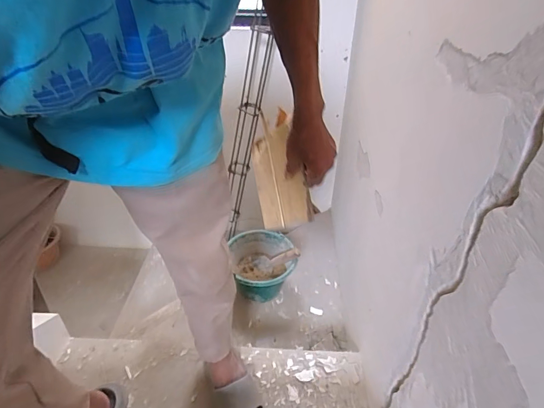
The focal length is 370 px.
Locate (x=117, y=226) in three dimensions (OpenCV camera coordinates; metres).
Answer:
(-0.886, 0.127, 2.108)

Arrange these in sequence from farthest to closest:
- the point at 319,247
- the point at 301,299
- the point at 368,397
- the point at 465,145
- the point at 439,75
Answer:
the point at 319,247 → the point at 301,299 → the point at 368,397 → the point at 439,75 → the point at 465,145

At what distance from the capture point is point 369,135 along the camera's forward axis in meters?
1.028

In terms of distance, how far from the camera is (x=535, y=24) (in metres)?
0.355

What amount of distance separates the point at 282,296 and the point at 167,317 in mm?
429

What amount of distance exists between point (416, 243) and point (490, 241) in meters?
0.239

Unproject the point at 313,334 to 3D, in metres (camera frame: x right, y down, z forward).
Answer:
(0.144, 0.455, 1.274)

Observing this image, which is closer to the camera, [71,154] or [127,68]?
[127,68]

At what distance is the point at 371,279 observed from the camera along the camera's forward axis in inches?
37.62

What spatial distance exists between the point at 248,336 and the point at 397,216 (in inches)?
29.51

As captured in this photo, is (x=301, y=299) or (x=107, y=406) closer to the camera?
(x=107, y=406)

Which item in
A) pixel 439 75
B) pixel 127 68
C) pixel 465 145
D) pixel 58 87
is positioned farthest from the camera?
pixel 439 75

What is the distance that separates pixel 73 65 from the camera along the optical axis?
0.843 ft

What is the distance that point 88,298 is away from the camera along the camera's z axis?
184.2cm

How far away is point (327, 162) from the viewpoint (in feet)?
1.939

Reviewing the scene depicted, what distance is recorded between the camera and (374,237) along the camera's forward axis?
3.086ft

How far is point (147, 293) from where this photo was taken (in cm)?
164.7

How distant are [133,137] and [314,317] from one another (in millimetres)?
1056

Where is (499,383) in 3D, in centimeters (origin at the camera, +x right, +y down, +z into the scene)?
(23.8, 18.7, 38.1)

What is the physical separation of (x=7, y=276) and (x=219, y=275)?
1.168ft

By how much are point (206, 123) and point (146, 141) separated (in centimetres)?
8.8

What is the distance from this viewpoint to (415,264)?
648mm

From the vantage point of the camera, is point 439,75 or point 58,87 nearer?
point 58,87
